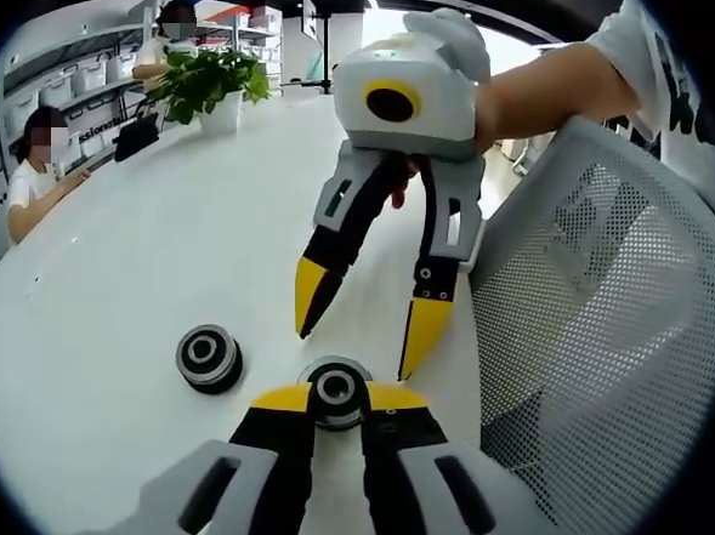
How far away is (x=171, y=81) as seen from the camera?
40.9 centimetres

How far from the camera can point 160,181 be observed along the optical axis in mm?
369

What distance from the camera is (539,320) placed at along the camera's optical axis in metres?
0.16

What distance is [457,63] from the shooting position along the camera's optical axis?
0.08m

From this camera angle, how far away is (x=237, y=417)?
0.387 feet

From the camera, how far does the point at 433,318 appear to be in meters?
0.12

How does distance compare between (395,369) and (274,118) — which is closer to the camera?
(395,369)

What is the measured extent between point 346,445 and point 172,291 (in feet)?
0.61

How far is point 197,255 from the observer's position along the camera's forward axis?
21.8 cm

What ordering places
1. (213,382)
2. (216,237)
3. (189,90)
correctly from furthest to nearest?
(189,90) → (216,237) → (213,382)

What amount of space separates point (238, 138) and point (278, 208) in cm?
41.9

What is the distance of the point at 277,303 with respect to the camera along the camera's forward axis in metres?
0.18

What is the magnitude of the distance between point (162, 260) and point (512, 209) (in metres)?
0.35

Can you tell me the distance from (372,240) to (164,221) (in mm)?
269

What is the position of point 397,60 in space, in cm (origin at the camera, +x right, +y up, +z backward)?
(1.8, 8.8, -8.2)

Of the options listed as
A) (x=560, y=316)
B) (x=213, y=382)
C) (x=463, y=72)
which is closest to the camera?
(x=463, y=72)

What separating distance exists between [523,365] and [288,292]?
0.612 feet

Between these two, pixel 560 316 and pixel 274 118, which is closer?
pixel 560 316

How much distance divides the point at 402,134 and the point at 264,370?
0.521 feet

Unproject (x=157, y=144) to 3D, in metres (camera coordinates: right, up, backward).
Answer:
(-0.721, 0.447, -0.639)

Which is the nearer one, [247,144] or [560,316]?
[560,316]

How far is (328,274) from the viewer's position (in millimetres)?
147

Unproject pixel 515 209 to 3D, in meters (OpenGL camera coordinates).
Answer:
(0.149, 0.055, -0.205)
